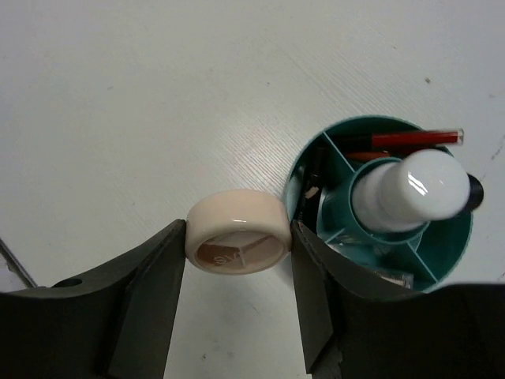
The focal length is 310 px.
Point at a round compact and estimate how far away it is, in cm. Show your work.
Location: (237, 229)
Edges: (186, 232), (289, 232)
Size in pixels = 289 - 186 = 103 px
Physical size ~ 4.5 cm
Distance = focal length * physical size / size in pixels = 310 * 4.5 / 103 = 13.5 cm
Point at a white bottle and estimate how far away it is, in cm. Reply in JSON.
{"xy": [418, 189], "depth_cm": 15.2}
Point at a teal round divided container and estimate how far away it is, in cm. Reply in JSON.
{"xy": [427, 252], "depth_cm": 27.9}
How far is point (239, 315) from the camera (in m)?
0.32
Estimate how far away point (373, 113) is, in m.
0.35
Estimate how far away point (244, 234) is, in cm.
13.8
